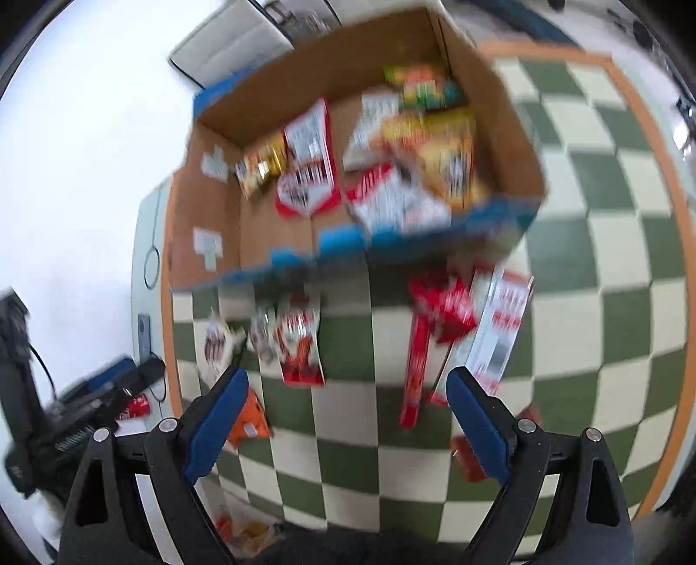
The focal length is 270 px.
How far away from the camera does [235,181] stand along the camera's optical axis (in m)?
0.345

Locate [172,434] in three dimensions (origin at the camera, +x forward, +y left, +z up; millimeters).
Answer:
(62, 55, -43)

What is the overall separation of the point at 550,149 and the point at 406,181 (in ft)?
0.578

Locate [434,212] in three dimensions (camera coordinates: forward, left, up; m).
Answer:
(0.214, -0.072, 0.070)

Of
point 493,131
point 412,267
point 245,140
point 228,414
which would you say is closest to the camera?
point 228,414

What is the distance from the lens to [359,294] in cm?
28.3

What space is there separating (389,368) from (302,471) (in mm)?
205

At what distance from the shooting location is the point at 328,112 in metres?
0.297

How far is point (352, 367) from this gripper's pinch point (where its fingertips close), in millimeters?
160

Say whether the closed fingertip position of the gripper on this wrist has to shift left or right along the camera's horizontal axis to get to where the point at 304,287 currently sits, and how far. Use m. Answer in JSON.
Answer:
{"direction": "left", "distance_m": 0.054}

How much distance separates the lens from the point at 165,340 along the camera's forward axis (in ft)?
1.505

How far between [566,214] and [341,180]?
250 mm

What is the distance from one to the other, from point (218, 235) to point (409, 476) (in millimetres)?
381

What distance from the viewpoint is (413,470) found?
252mm

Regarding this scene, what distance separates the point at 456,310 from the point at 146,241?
0.688 metres

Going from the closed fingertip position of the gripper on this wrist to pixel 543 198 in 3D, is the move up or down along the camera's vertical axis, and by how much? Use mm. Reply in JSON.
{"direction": "up", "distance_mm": 90}

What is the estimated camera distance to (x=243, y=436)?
336 millimetres

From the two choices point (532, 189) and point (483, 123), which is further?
point (483, 123)

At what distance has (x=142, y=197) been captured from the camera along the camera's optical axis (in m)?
0.570

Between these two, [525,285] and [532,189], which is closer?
[532,189]

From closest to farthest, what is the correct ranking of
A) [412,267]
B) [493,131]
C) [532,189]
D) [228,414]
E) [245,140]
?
[228,414] < [532,189] < [493,131] < [412,267] < [245,140]

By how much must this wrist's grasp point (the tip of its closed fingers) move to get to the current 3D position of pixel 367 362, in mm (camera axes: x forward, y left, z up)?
(148, -18, -34)

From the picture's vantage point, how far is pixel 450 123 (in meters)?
0.204

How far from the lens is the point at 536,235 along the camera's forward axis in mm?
211

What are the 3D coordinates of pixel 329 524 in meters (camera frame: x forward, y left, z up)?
(0.295, 0.029, -0.344)

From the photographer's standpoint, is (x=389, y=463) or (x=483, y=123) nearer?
(x=483, y=123)

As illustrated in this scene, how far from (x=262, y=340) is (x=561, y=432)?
14.77 inches
